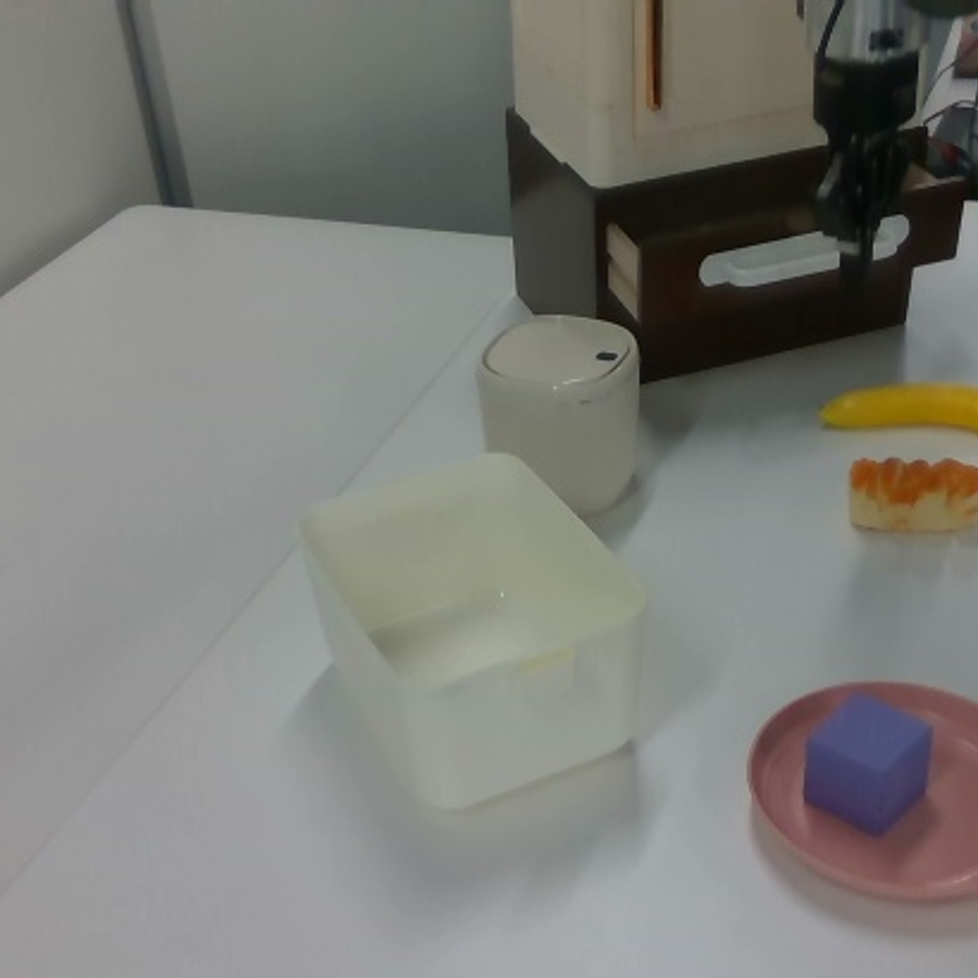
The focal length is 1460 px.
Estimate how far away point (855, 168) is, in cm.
108.7
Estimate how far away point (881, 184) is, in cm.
112.1
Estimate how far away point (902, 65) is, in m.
1.051
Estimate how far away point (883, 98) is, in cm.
105.2
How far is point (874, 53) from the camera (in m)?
1.026
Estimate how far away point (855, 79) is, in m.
1.046
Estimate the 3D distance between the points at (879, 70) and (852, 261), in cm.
15.4
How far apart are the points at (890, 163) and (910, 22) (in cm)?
11.9
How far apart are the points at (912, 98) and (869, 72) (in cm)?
4.4
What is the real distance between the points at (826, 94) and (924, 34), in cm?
7.7
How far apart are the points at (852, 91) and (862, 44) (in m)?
0.037
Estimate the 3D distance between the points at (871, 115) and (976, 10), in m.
0.155
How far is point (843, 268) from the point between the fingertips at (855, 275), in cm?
1.8
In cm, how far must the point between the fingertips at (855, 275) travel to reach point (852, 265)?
2.0
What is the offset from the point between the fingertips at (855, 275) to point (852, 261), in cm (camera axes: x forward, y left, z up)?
-2.1, 0.7, 0.7
